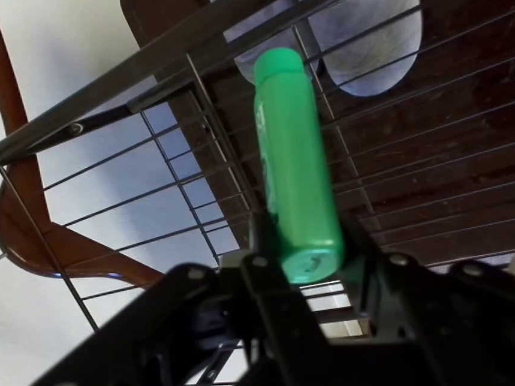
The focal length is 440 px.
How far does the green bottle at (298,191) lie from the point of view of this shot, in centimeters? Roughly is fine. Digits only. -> 16
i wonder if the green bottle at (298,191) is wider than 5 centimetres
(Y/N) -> N
